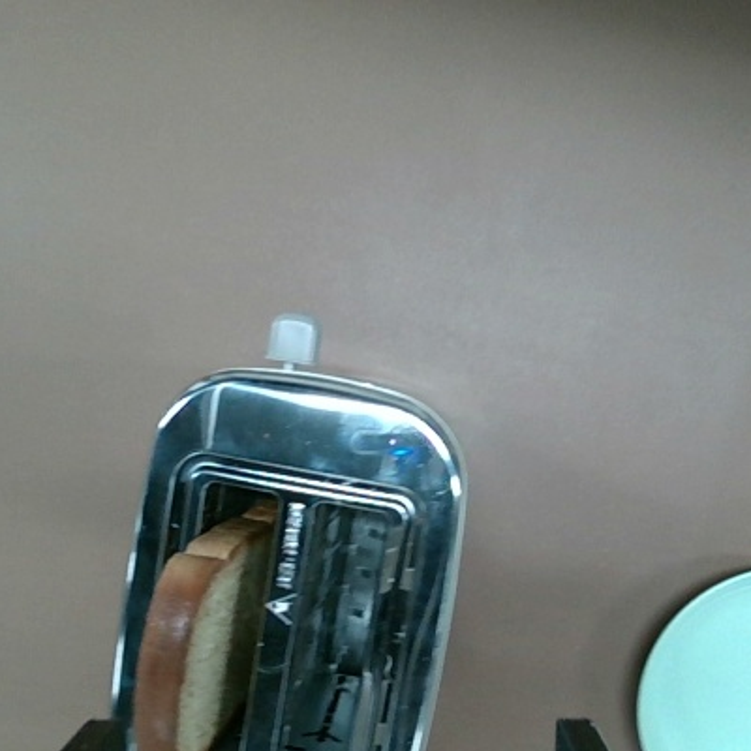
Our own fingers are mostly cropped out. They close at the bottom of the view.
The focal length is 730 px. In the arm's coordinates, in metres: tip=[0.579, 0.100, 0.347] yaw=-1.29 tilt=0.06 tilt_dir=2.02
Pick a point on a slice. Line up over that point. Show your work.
Slice: at (205, 609)
Spot straight below the gripper: (388, 555)
Gap right in the picture ~ -0.076 m
Gap up in the picture ~ -0.015 m
Picture right, in the arm's axes = (cos(yaw), sin(yaw)) = (cos(-1.29), sin(-1.29)) = (0.277, -0.961)
Picture up, in the arm's axes = (-sin(yaw), cos(yaw)) = (0.961, 0.277)
Move = gap right * picture right + gap up * picture up = -0.076 * (0.277, -0.961) + (-0.015) * (0.961, 0.277) = (-0.035, 0.069) m
New position = tip + move = (0.579, 0.100) + (-0.035, 0.069) = (0.544, 0.169) m
Length of the move = sqrt((-0.035)**2 + 0.069**2) = 0.077 m
Already lined up (within 0.02 m)? 0.077 >= 0.02, so no
